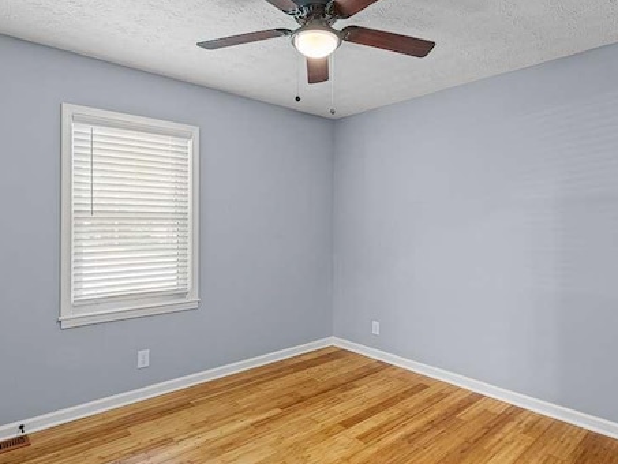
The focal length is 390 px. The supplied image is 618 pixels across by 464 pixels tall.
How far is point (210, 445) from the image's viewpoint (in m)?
2.48

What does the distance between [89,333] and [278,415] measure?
149cm

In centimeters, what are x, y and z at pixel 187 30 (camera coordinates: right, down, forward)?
(-75, -125, 248)

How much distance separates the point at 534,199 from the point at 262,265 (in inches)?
96.2

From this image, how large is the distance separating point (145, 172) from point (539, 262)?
3.12m

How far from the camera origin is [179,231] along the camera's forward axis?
337cm

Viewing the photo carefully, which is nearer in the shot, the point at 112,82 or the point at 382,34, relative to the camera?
the point at 382,34

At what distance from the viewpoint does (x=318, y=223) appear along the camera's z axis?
4359 millimetres

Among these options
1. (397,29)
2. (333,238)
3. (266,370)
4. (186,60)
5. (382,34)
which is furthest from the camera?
(333,238)

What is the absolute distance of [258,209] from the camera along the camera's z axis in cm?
384

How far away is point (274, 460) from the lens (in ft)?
7.59

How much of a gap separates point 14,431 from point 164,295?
1238 millimetres

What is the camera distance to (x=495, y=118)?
123 inches

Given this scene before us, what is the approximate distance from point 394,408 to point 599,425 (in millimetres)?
1356

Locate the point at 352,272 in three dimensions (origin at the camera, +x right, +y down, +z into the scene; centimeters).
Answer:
(49, 44, 430)

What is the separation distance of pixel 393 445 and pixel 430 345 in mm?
1291

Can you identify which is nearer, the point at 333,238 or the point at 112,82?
the point at 112,82

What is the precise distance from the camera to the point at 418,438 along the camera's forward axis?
8.28 ft

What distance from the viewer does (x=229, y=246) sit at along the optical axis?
366 cm

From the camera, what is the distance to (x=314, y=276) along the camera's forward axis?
4.33m

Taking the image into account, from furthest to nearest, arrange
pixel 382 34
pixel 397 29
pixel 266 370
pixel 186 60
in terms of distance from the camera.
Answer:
pixel 266 370 > pixel 186 60 > pixel 397 29 > pixel 382 34

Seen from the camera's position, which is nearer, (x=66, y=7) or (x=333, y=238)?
(x=66, y=7)

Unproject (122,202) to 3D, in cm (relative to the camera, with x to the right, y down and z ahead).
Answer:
(-142, -22, 305)
